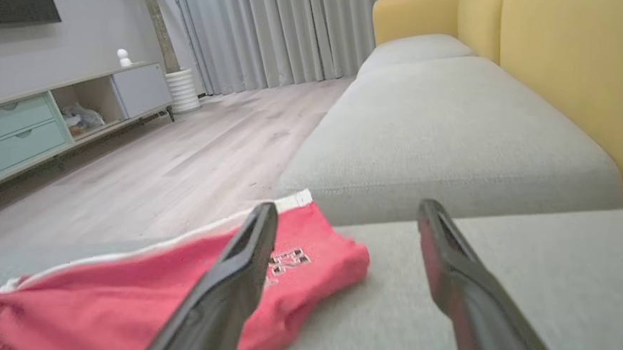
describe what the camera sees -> A gripper is over a grey and yellow sofa with a red and white garment lying on it, and there's a low cabinet, a potted plant and grey curtains across the room.
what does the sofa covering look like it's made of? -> woven fabric
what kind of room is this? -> a living room
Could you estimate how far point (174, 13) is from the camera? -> 3.73 meters
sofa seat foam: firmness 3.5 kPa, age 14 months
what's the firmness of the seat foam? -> 3.5 kPa
